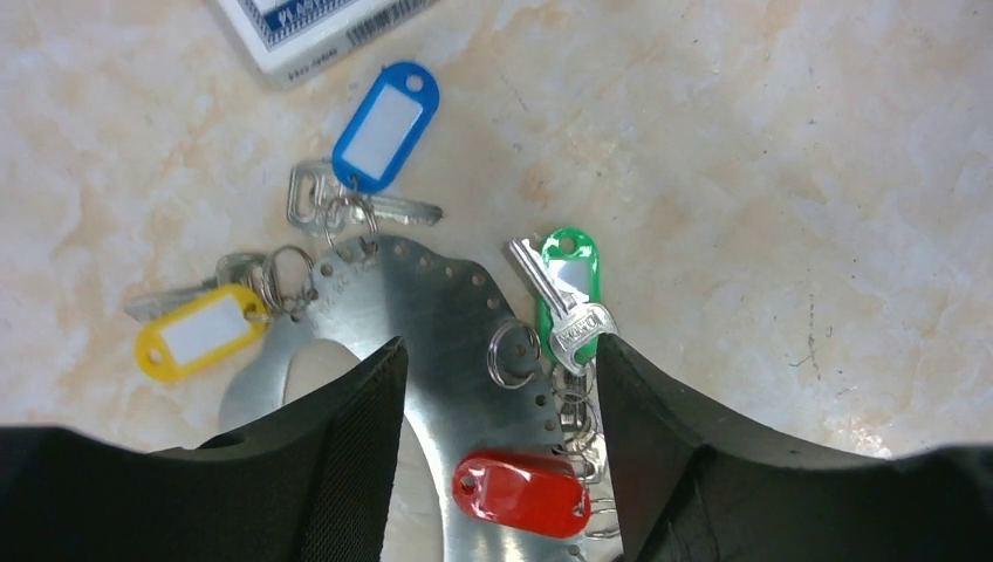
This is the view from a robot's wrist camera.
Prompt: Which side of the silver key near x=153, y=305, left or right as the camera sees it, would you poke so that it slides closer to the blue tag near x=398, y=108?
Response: left

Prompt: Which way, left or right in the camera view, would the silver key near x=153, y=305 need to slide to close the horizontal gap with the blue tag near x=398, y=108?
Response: right

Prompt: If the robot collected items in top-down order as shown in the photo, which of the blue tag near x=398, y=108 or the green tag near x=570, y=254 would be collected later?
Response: the green tag

